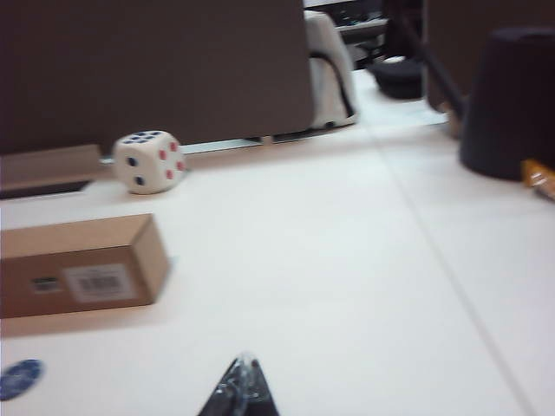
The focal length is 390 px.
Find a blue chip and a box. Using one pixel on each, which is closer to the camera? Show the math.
Blue chip: at (19, 378), depth ≈ 31.8 cm
Box: at (82, 264), depth ≈ 36.2 cm
Comparison: 31.8 < 36.2
Closer: blue chip
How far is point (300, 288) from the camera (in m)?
0.367
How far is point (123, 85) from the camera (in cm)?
72.0
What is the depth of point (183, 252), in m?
0.456
